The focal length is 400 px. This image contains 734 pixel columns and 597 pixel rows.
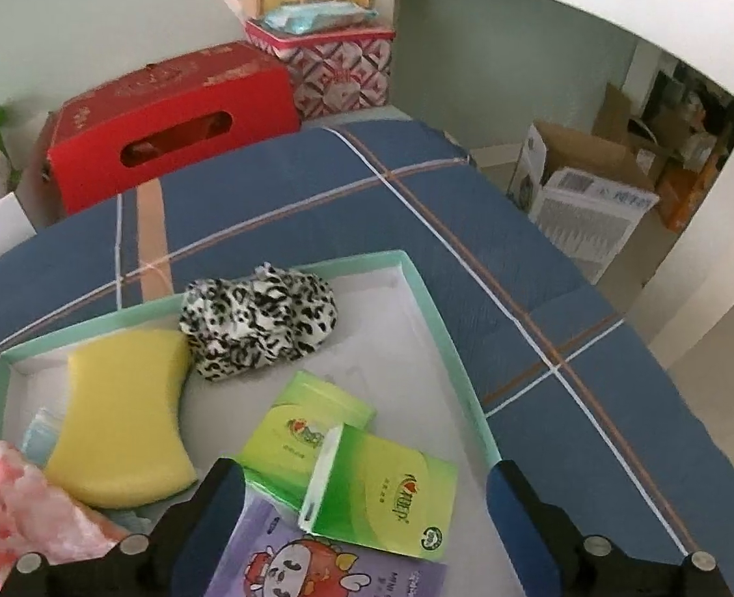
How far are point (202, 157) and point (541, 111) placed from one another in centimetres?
110.4

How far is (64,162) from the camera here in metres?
0.37

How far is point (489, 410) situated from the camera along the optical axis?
0.21 m

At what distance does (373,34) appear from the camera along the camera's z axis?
0.53m

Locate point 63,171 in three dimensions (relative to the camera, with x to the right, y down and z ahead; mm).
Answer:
(-369, -174, 374)

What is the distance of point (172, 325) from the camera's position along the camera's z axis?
0.724 feet

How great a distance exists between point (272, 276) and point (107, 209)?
0.26m

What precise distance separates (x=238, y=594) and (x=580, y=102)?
156.4cm

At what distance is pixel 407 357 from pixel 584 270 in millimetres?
559

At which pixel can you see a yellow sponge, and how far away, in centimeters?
(121,413), 16.0 centimeters

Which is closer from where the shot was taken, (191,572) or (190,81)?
(191,572)

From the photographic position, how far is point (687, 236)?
293 millimetres

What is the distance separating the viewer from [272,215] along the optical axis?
314 millimetres

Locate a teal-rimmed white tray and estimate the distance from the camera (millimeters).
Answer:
(446, 341), 210 millimeters

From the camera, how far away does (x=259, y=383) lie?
216 millimetres

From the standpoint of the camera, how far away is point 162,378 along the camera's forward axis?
0.586 feet

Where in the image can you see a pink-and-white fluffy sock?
(17, 504)

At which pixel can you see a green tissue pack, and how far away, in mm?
[388, 504], 147 mm

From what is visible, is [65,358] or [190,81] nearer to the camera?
[65,358]

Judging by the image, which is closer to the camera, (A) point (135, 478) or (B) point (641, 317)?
(A) point (135, 478)

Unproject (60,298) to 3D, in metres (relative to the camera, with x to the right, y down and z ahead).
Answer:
(-0.251, -0.010, 0.259)
